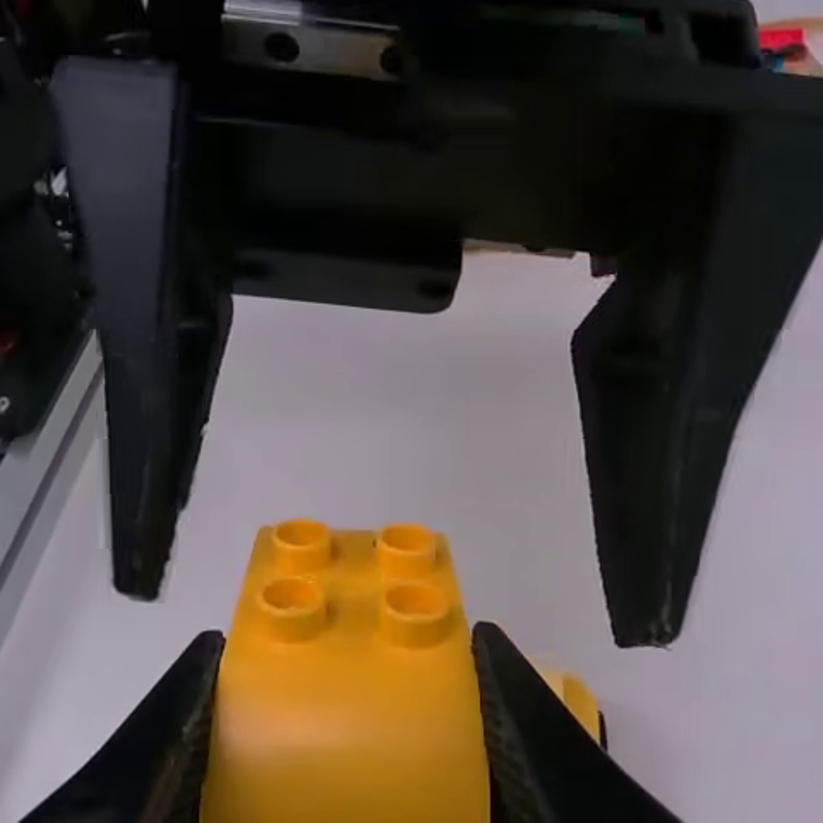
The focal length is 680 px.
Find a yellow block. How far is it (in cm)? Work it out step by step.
Location: (348, 720)
Opposite edges: (220, 672), (474, 672)
Apparent size = 474 - 220 = 254 px
True size ≈ 3.0 cm
Distance = focal length * true size / apparent size = 680 * 3.0 / 254 = 8.0 cm
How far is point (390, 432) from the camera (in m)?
0.363
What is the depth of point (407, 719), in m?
0.074
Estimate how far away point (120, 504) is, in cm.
9.5
